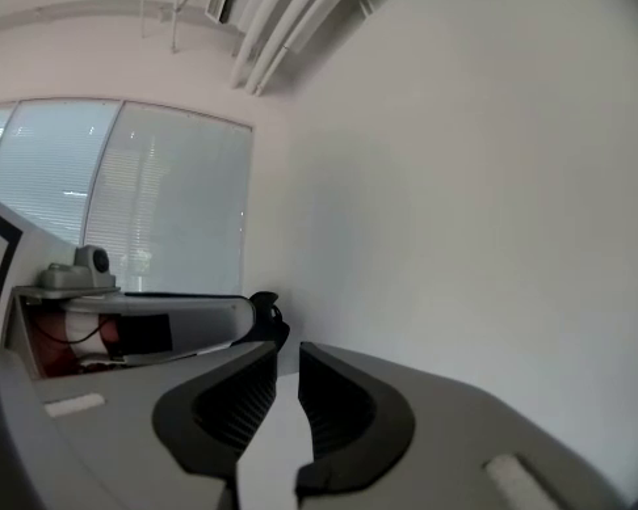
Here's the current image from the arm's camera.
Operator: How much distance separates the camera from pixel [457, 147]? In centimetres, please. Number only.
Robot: 53.0
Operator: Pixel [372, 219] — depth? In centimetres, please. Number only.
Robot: 83.3
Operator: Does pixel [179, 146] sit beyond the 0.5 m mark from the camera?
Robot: yep
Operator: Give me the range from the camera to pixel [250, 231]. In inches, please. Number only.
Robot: 56.0
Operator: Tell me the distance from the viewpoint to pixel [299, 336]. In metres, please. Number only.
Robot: 1.202
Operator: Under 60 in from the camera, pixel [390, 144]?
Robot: yep
